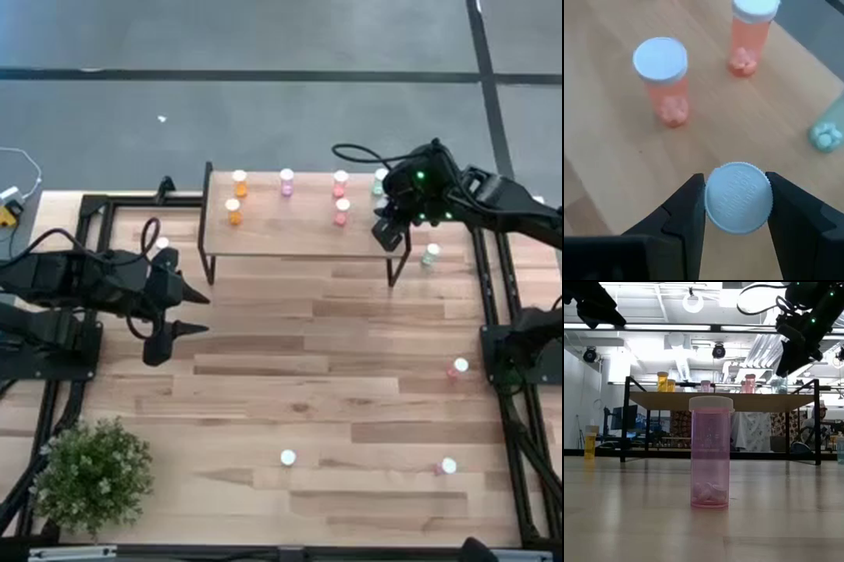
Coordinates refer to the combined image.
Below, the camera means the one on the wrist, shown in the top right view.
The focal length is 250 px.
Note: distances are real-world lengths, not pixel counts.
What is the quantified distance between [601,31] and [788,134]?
171mm

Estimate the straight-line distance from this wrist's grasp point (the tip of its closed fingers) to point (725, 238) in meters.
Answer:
0.061

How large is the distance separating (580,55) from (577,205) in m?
0.188

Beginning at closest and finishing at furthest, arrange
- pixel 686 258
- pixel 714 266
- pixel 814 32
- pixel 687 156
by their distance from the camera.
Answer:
pixel 686 258 → pixel 714 266 → pixel 687 156 → pixel 814 32

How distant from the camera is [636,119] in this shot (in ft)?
0.595

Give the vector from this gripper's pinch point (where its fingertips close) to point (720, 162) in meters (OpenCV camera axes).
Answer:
(-0.003, -0.003, 0.061)

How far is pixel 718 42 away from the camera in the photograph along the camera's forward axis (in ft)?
0.672

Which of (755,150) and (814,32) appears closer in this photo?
(755,150)

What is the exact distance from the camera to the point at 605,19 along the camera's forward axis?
0.214m

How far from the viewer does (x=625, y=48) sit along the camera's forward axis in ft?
0.668

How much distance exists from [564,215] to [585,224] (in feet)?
0.095

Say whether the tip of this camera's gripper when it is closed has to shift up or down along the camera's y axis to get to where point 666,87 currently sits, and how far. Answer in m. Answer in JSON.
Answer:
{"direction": "up", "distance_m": 0.045}

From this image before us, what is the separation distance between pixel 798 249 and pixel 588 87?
0.591 feet

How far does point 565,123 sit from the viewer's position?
0.592 feet

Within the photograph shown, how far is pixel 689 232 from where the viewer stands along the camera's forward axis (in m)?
0.069

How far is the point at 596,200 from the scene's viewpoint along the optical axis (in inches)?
6.36

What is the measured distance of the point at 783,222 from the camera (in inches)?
3.09

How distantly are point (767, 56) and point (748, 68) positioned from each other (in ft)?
0.083

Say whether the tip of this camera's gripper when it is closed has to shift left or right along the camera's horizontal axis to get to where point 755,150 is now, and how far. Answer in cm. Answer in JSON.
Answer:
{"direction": "right", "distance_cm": 2.1}

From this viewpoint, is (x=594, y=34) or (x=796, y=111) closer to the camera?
(x=796, y=111)

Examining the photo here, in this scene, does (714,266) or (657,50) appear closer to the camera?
(657,50)

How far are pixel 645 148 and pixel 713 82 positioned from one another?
7.1 cm

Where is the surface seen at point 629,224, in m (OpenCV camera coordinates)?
(-0.046, 0.052, 0.156)

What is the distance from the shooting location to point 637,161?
0.170 m

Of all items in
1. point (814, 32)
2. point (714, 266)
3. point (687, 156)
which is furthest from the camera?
point (814, 32)

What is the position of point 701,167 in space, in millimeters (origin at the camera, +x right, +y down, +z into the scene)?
(-1, 18, 169)

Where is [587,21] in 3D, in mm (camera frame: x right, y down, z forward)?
(-97, -99, 213)
